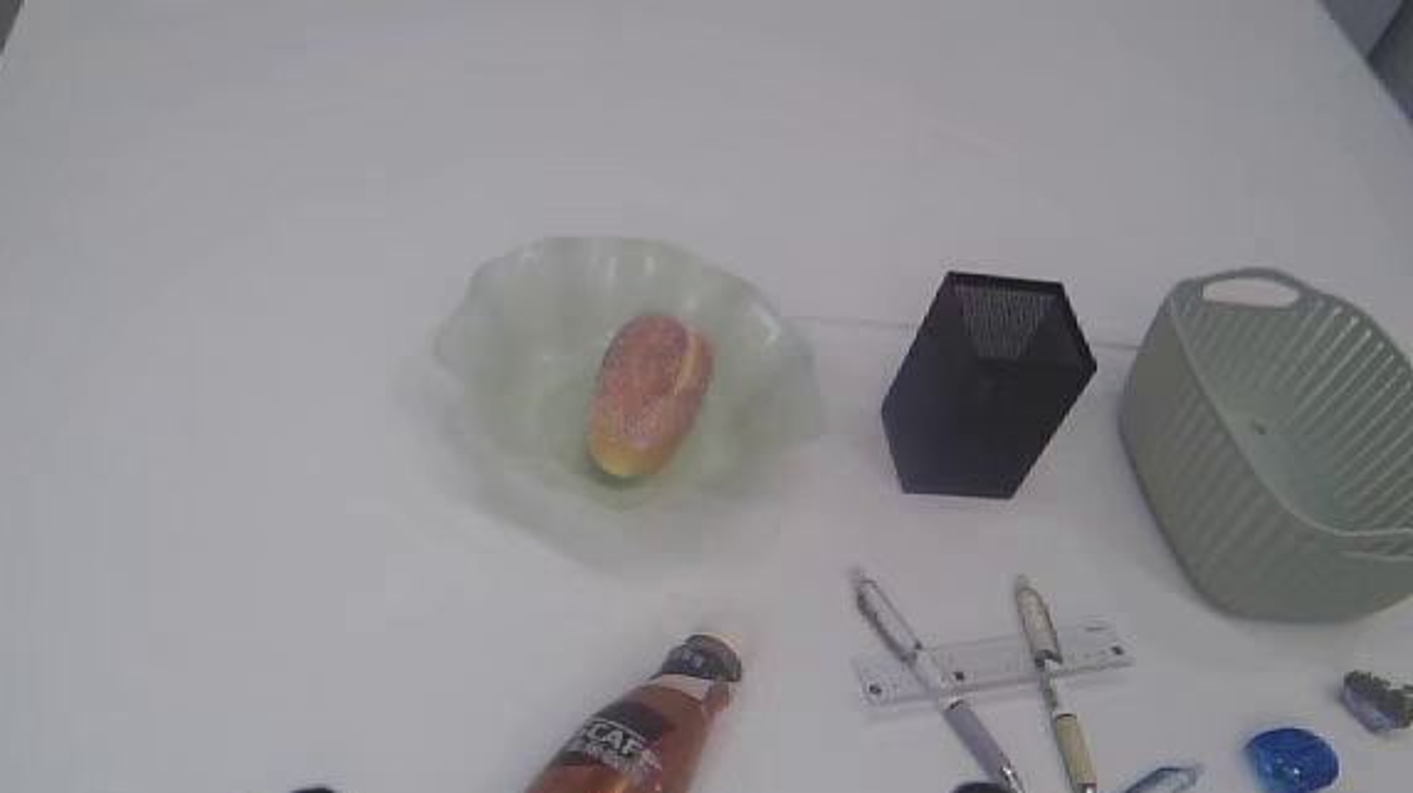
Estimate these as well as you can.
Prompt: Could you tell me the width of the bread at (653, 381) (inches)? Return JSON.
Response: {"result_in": 2.3}

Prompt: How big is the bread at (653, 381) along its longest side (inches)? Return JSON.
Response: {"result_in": 3.7}

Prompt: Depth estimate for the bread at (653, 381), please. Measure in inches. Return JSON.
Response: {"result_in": 26.0}

